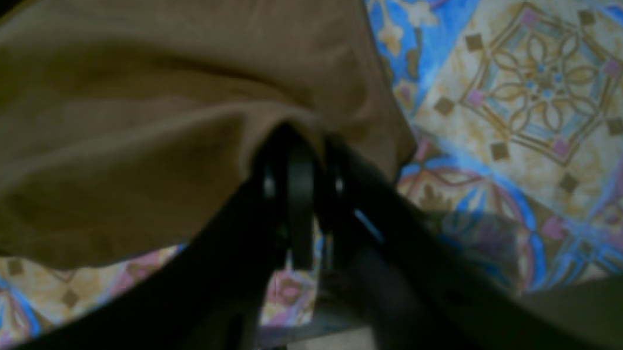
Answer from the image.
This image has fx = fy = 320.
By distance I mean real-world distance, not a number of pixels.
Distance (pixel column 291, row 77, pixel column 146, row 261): 10.9 centimetres
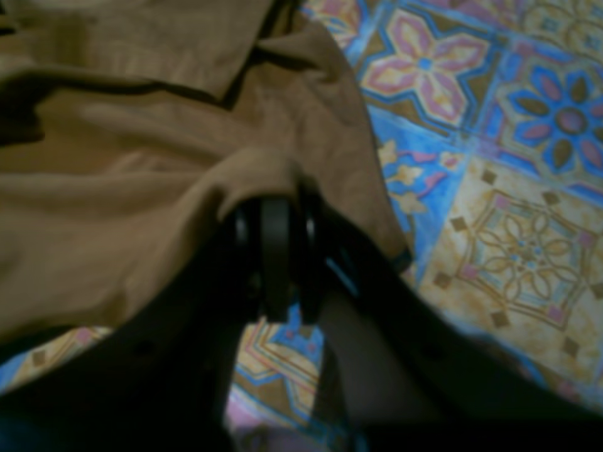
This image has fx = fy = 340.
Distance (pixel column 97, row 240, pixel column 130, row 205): 2.4 centimetres
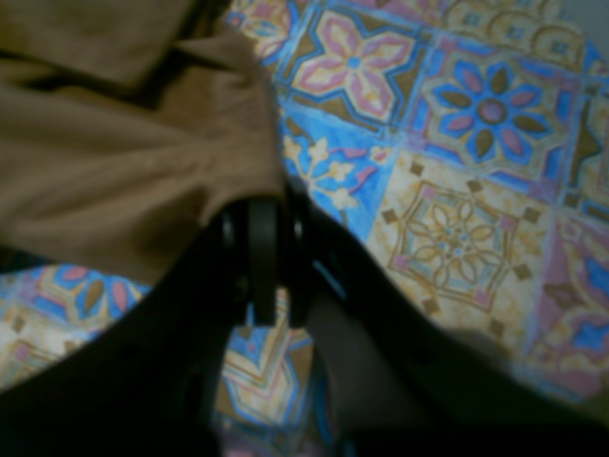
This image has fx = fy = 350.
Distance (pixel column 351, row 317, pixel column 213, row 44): 17.9 centimetres
